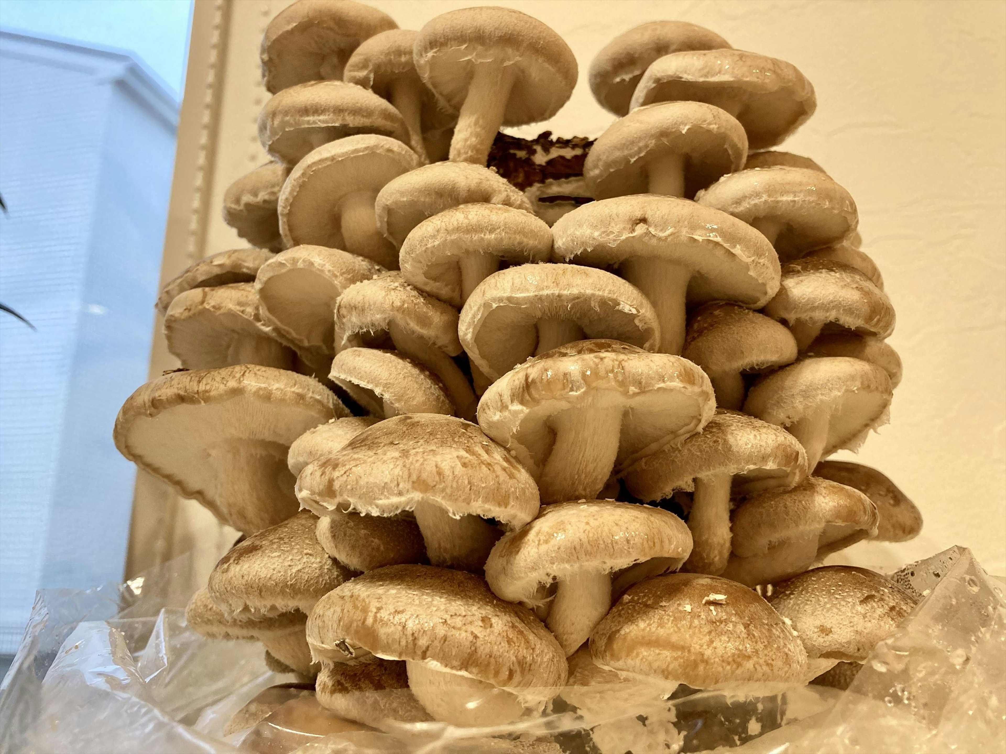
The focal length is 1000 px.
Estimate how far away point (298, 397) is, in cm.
27.3
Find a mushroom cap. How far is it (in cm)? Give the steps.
Location: (439, 627)
Opposite edges: (320, 601), (563, 655)
Apparent size = sqrt((563 - 320)**2 + (655 - 601)**2) = 249 px
Actual size ~ 5.4 cm
Depth = focal length * actual size / apparent size = 1000 * 5.4 / 249 = 21.7 cm
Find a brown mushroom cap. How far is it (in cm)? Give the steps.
Location: (224, 437)
Opposite edges: (114, 433), (345, 415)
Apparent size = sqrt((345 - 114)**2 + (433 - 415)**2) = 232 px
Actual size ~ 6.8 cm
Depth = focal length * actual size / apparent size = 1000 * 6.8 / 232 = 29.3 cm
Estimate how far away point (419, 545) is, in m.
0.259
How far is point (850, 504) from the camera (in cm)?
25.1
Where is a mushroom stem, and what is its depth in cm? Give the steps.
Location: (461, 697)
Opposite edges: (408, 678), (519, 717)
Apparent size = sqrt((519 - 408)**2 + (717 - 678)**2) = 118 px
Actual size ~ 2.7 cm
Depth = focal length * actual size / apparent size = 1000 * 2.7 / 118 = 22.9 cm
